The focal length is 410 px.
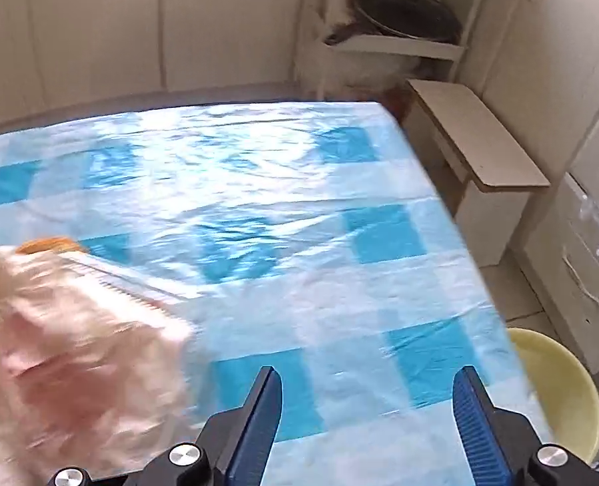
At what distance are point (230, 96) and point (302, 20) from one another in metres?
0.293

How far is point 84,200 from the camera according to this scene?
30.8 cm

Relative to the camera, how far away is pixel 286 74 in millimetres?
1095

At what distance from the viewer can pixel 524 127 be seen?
73.4 centimetres

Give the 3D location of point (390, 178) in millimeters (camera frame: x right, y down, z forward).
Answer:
(78, -57, 350)

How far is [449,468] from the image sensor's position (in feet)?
0.629

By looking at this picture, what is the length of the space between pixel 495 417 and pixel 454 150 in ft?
2.308

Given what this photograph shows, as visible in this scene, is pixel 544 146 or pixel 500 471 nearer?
pixel 500 471

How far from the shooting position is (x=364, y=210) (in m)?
0.324

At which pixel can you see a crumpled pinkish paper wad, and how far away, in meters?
(80, 366), 0.148 meters

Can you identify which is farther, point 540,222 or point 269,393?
point 540,222

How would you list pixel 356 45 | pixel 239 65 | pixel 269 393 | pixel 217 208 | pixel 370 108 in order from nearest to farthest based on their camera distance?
1. pixel 269 393
2. pixel 217 208
3. pixel 370 108
4. pixel 356 45
5. pixel 239 65

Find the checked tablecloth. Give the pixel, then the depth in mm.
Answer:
[301, 253], 290 mm

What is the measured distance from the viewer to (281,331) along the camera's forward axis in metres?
0.249

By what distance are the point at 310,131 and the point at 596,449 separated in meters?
0.478

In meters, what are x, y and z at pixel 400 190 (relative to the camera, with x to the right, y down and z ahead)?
(0.086, -0.046, 0.343)

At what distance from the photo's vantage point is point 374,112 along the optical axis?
42.1 centimetres

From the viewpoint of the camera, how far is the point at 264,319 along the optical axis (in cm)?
25.3

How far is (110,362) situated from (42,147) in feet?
0.999
